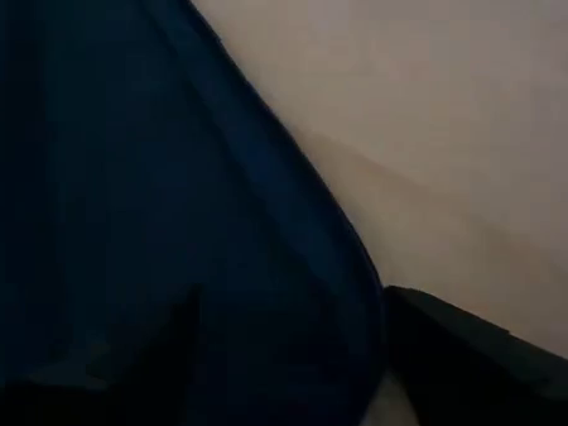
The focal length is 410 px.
How close are the fingertips to the navy cloth @ 80,177, distance-wise?
[a] 3.9 centimeters
[b] 8.2 centimeters
b
